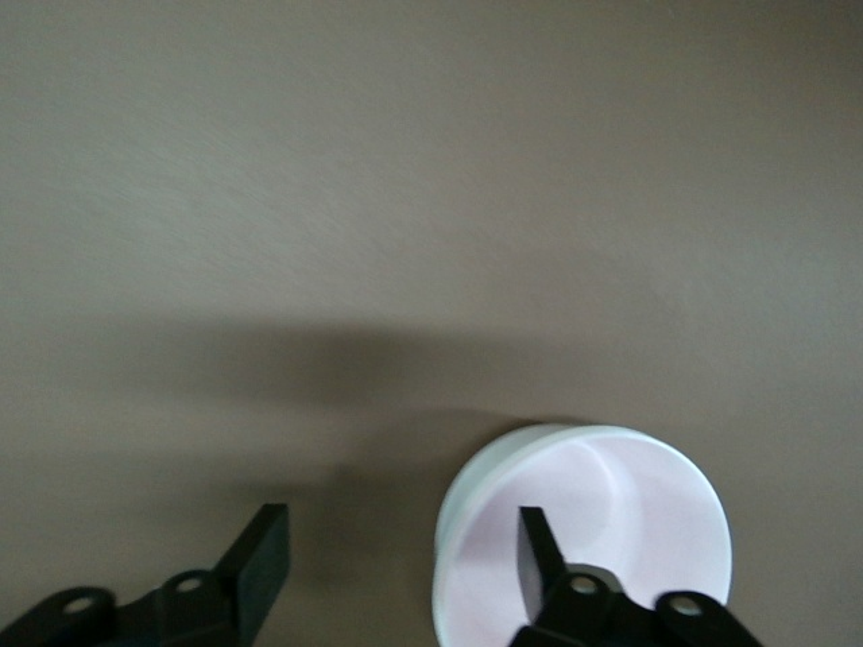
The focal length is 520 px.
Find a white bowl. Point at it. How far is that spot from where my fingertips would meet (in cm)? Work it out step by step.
Where the fingertips would meet: pixel (402, 526), depth ≈ 16.4 cm
White bowl: pixel (634, 511), depth ≈ 23.2 cm
Forward = object depth - fingertip depth = 23.2 - 16.4 = 6.8 cm
Right of the fingertips ≈ 9.9 cm
Down from the fingertips ≈ 1.9 cm
Total distance = sqrt(forward^2 + right^2 + down^2) = sqrt(6.8^2 + 9.9^2 + 1.9^2) = 12.2 cm
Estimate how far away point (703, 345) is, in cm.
25.5
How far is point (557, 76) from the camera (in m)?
0.222
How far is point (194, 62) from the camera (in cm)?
19.0
